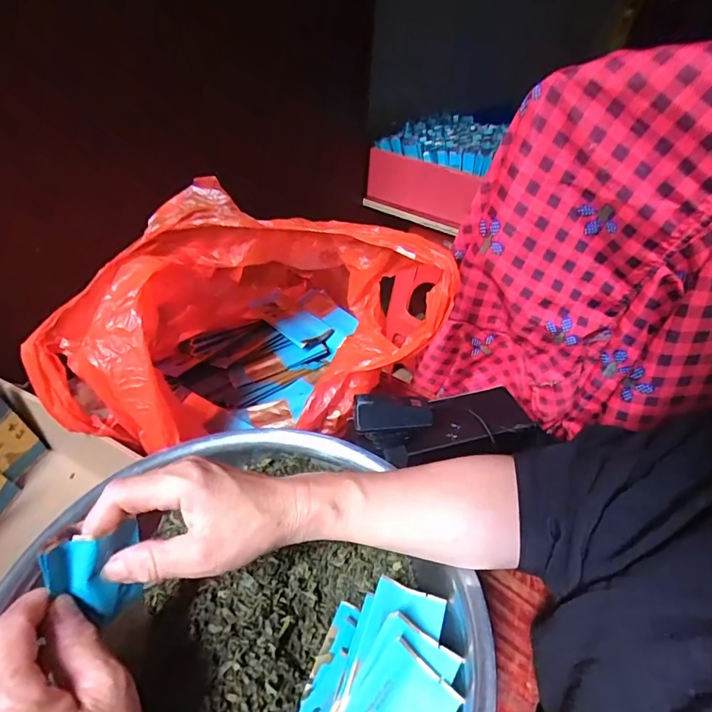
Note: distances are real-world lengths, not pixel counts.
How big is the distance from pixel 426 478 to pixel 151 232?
32.7 cm

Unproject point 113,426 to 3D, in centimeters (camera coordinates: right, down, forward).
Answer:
(-23.2, 6.7, 45.2)

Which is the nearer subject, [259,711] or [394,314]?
[259,711]

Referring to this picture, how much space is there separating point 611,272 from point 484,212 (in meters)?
0.127

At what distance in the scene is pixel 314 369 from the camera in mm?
612

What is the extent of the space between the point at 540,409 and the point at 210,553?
0.407 m

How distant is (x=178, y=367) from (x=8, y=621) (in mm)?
369

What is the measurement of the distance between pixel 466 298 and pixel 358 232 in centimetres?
14.2

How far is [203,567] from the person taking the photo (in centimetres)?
27.1

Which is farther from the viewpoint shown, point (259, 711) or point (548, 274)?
point (548, 274)

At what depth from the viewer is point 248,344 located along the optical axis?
627mm

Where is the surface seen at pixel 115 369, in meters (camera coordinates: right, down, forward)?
(-0.200, 0.012, 0.393)

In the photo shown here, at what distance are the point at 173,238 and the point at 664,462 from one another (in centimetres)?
45.7

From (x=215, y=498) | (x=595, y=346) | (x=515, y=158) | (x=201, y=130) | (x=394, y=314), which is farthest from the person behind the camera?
(x=394, y=314)

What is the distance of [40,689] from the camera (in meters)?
0.217

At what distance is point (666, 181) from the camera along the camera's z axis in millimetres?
355

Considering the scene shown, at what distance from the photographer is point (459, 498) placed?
0.339 metres

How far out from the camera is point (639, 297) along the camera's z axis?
0.412 metres

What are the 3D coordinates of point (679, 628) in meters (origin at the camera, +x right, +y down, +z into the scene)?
(0.158, 0.133, 0.222)

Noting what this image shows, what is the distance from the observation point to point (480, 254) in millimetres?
450

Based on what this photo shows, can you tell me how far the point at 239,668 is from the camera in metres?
0.315

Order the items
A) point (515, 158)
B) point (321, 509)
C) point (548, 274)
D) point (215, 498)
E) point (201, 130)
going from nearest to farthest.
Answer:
point (215, 498), point (321, 509), point (515, 158), point (548, 274), point (201, 130)

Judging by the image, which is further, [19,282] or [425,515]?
[19,282]
